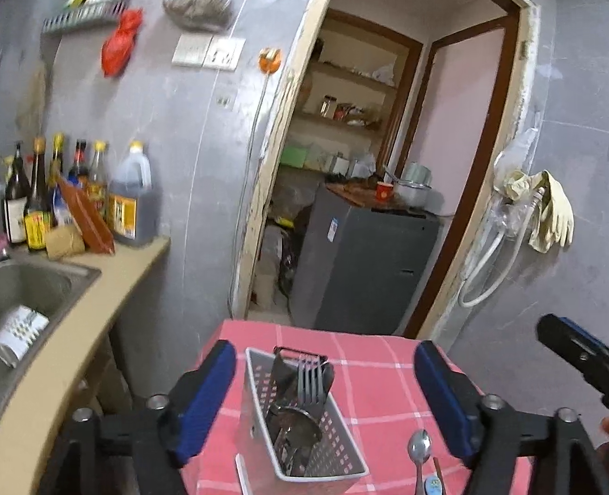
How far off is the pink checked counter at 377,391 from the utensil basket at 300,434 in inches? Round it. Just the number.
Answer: 9
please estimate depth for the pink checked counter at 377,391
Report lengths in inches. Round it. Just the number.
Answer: 16
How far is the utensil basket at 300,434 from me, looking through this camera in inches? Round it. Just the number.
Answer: 8
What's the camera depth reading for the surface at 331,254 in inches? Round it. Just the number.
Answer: 50
